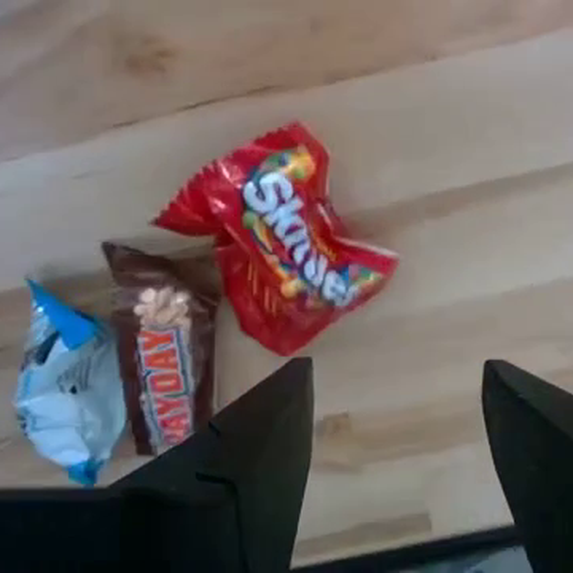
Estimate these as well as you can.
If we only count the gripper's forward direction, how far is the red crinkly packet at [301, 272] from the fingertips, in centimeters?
6.6 cm.
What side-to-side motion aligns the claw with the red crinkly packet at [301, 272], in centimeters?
2.7 cm left.
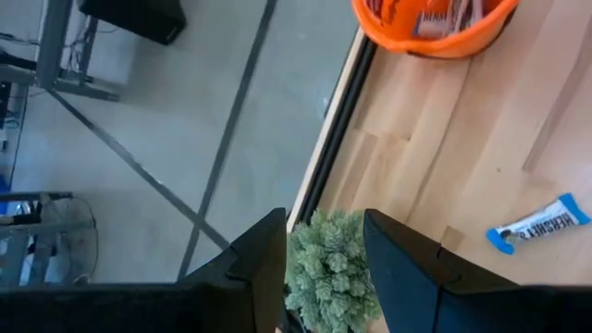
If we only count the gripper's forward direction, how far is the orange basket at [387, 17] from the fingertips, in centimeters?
31.8 cm.
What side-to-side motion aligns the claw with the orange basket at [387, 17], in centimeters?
9.9 cm right.
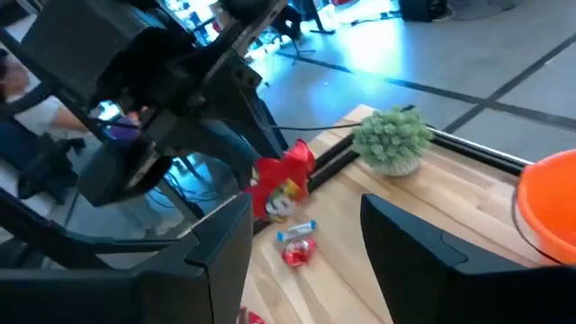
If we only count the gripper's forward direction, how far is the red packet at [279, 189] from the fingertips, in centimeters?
5.2 cm.
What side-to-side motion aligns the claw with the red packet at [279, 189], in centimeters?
1.5 cm left.
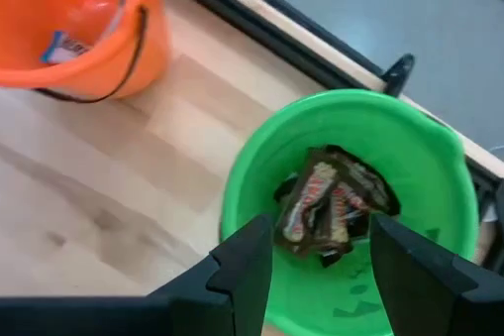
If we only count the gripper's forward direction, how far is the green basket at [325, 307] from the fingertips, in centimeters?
9.2 cm.
